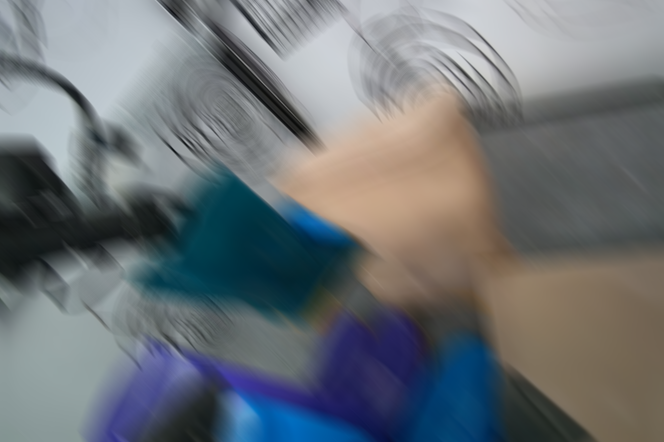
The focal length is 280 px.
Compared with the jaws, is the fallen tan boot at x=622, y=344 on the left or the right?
right
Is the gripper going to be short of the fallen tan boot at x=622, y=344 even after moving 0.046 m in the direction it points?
yes
